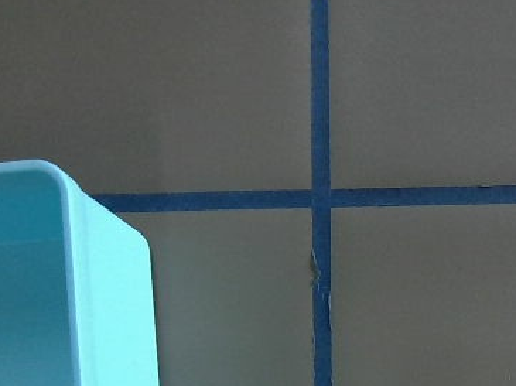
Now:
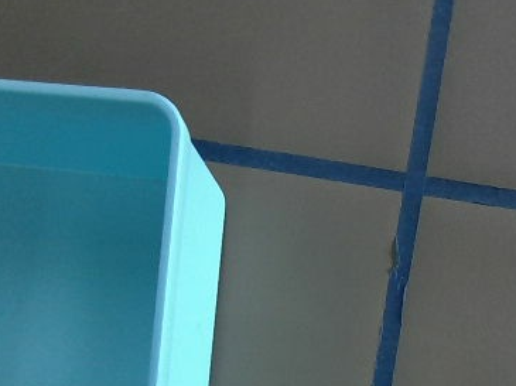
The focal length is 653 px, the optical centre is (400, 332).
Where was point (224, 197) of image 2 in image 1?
[147, 243]
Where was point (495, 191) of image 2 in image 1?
[397, 192]
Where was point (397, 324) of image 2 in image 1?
[328, 331]
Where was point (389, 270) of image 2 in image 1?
[311, 283]
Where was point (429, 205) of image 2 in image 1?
[338, 216]
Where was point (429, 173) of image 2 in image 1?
[333, 186]
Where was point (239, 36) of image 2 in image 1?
[138, 93]
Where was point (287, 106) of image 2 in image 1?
[192, 149]
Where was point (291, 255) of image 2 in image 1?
[219, 284]
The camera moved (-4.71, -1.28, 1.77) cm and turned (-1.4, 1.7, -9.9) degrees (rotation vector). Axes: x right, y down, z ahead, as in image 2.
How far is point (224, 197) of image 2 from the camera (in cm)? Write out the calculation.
In image 1: (147, 243)
Lens distortion: small
Corrected for the turn = (147, 243) rotated by (1.4, -1.7, 9.9) degrees = (144, 181)
Shift in x = 144 - 224 = -80 px
Pixels from centre = 144 - 400 = -256 px
Depth = (focal length × move right - pixels from centre × move ahead) / shift = (653 × (-4.71) - (-256) × 1.77) / (-80) = (-3075.63 - (-453.12)) / (-80) = -2622.51 / (-80) = 32.8 cm
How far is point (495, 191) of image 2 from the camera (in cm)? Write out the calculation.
In image 1: (397, 192)
Lens distortion: small
Corrected for the turn = (397, 192) rotated by (1.4, -1.7, 9.9) degrees = (403, 175)
Shift in x = 403 - 495 = -92 px
Pixels from centre = 403 - 400 = 3 px
Depth = (focal length × move right - pixels from centre × move ahead) / shift = (653 × (-4.71) - 3 × 1.77) / (-92) = (-3075.63 - 5.31) / (-92) = -3080.94 / (-92) = 33.5 cm
